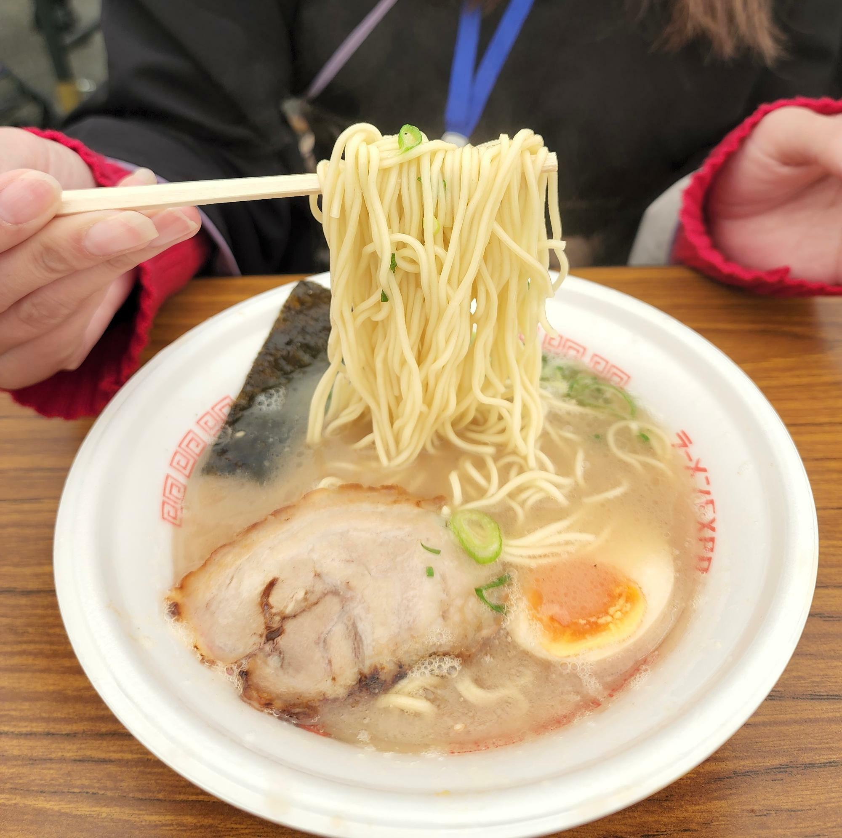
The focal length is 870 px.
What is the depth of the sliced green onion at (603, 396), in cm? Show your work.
Edge pixels: (567, 389), (636, 407)
Real span: about 2.5 cm
Span in the image = sqrt((636 - 567)^2 + (407 - 389)^2) = 71 px
Distance from the camera = focal length * real span / span in the image = 870 * 2.5 / 71 = 30.6 cm
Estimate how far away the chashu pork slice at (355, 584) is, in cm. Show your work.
Edge pixels: (195, 647), (459, 545)
Real span: about 7.6 cm
Span in the image = sqrt((459 - 195)^2 + (647 - 545)^2) = 283 px
Distance from the camera = focal length * real span / span in the image = 870 * 7.6 / 283 = 23.4 cm
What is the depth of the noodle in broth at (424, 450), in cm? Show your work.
Edge pixels: (409, 127), (413, 754)
Real span: about 18.3 cm
Span in the image = sqrt((413 - 409)^2 + (754 - 127)^2) = 627 px
Distance from the camera = focal length * real span / span in the image = 870 * 18.3 / 627 = 25.4 cm
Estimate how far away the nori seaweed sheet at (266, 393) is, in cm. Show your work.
Edge pixels: (328, 289), (235, 475)
Real span: about 7.0 cm
Span in the image = sqrt((328 - 235)^2 + (475 - 289)^2) = 208 px
Distance from the camera = focal length * real span / span in the image = 870 * 7.0 / 208 = 29.3 cm
